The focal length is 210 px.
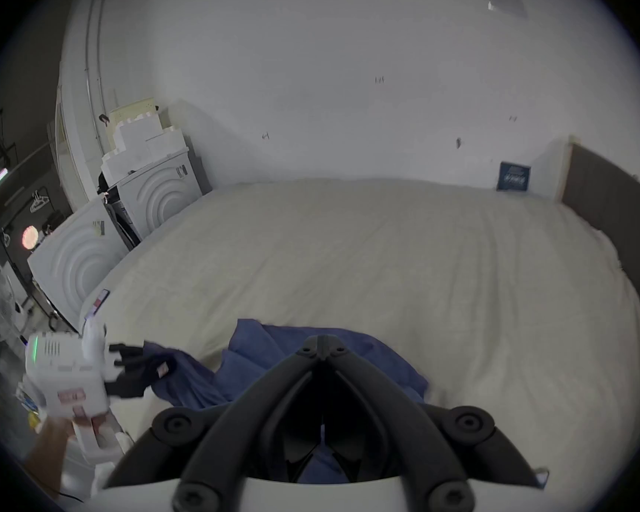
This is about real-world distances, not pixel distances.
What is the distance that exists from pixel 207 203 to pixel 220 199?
0.083 meters

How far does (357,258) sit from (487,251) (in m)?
0.323

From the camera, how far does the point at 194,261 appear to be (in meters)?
0.585

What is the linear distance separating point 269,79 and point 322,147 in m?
0.477

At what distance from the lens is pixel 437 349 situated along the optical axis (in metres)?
0.272

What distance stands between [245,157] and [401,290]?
1.206 metres

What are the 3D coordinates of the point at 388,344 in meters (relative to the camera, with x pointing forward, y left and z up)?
(0.300, -0.106, -0.138)

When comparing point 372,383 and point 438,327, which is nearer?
point 372,383

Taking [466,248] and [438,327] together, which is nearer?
[438,327]

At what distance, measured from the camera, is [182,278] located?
0.529 metres

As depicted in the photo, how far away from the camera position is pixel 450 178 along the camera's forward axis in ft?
2.663

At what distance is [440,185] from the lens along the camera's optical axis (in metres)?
0.761

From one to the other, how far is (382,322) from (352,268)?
146mm

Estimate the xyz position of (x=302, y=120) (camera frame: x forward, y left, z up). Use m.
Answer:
(0.908, 0.089, 0.674)

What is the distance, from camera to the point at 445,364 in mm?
250

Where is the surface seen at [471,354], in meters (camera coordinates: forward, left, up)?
(0.247, -0.234, -0.153)

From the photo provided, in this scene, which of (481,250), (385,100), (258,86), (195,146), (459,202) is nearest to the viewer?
(481,250)

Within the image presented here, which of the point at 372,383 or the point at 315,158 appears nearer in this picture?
the point at 372,383

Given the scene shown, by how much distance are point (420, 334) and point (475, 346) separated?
0.322ft

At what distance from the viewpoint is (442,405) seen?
20.7 centimetres

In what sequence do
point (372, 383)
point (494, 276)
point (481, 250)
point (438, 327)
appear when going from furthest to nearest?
point (481, 250) → point (494, 276) → point (438, 327) → point (372, 383)

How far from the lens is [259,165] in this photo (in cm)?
116.4

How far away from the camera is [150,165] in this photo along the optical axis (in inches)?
35.63
